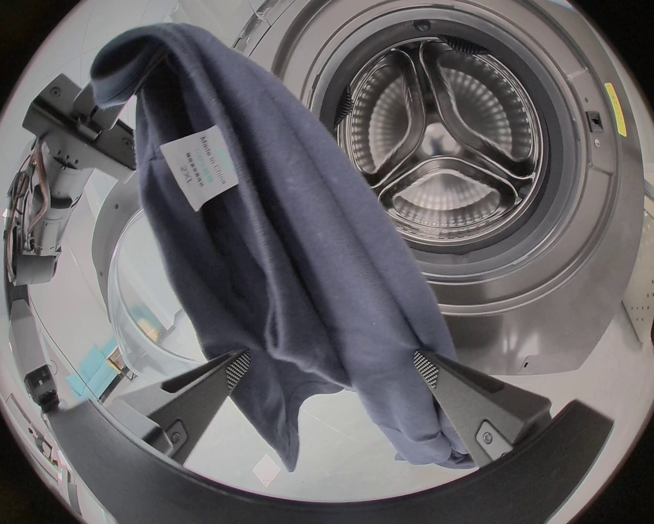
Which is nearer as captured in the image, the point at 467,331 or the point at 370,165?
the point at 467,331

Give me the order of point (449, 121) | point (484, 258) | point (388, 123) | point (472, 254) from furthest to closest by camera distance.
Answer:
point (388, 123), point (449, 121), point (472, 254), point (484, 258)

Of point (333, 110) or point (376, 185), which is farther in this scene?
point (376, 185)

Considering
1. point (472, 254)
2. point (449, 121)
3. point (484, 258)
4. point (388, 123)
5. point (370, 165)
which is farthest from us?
point (370, 165)

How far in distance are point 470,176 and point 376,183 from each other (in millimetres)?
255

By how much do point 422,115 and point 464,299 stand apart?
0.392m

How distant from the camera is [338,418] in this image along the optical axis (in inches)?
14.51

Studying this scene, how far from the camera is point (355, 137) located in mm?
429

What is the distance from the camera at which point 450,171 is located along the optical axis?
34.7 centimetres

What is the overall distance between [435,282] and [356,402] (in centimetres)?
38.6

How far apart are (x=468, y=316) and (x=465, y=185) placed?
0.326m

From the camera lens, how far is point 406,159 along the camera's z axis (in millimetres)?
388

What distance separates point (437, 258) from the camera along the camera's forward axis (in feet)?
0.789

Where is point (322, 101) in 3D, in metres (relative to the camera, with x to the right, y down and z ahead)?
(-0.006, -0.189, 0.164)

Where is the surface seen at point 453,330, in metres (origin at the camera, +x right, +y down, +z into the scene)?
(0.218, 0.119, 0.255)

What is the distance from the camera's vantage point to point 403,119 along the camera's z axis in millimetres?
335

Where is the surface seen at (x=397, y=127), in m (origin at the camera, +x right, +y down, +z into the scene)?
(0.173, -0.334, 0.357)

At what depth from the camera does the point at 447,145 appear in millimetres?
313

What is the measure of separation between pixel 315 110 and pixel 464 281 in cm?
29.2

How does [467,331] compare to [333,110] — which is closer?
[333,110]

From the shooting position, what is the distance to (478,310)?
209mm

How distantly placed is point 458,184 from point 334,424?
0.688m

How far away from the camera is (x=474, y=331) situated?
0.230 meters
